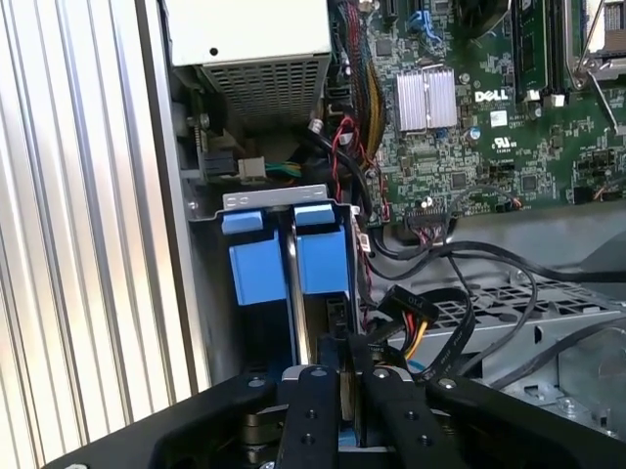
The distance from the camera to the disk seen at column 322, row 256 is 17 centimetres.
The direct distance between the disk seen at column 322, row 256 and point column 27, row 38 works out to 31 centimetres.
From the lens, point column 273, row 158 is about 30 centimetres away.
In terms of distance to the camera, between point column 96, row 40 and point column 241, row 382 the larger belongs to point column 96, row 40.
